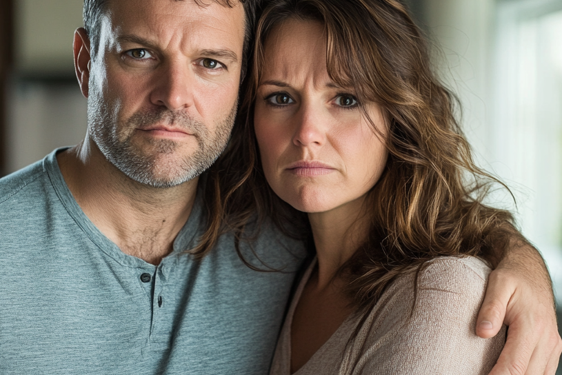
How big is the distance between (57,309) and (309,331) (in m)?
0.42

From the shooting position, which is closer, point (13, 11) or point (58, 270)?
point (58, 270)

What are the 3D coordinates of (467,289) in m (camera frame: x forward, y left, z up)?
(1.10, -0.26, -0.14)

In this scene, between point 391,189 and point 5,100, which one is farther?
point 5,100

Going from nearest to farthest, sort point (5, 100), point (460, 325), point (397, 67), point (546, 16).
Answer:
point (460, 325)
point (397, 67)
point (546, 16)
point (5, 100)

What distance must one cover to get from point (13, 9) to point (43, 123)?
30.3 inches

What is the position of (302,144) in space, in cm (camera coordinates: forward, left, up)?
(123, -3, 7)

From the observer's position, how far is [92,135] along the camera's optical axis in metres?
1.29

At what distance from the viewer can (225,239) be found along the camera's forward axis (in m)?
1.42

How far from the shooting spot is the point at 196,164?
126cm

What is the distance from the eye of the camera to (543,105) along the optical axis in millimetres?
3411

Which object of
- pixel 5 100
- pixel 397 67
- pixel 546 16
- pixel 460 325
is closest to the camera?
pixel 460 325

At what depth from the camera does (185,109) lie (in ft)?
4.01

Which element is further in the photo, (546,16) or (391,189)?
(546,16)

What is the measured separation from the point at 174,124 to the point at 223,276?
1.00 ft

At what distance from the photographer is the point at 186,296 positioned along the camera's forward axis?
132 cm

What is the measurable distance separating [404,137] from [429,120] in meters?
0.05

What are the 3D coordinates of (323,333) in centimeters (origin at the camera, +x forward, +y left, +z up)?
(129, -7, -24)

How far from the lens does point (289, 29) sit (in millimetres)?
1289

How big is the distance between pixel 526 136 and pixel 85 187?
2691mm

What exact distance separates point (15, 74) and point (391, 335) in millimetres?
3167

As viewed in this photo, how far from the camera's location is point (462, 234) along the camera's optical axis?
1287mm

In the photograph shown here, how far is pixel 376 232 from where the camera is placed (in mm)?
1363
